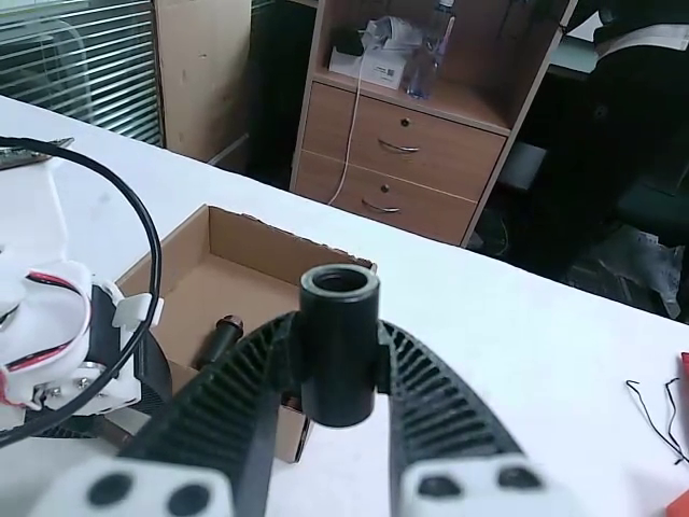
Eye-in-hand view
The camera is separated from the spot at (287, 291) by 44.4 cm.
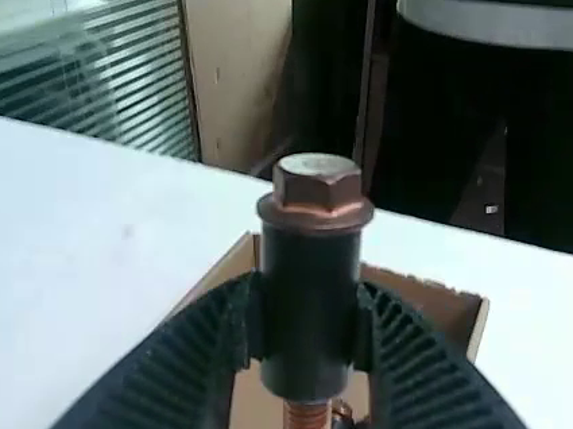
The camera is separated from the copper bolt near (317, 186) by 11.5 cm.
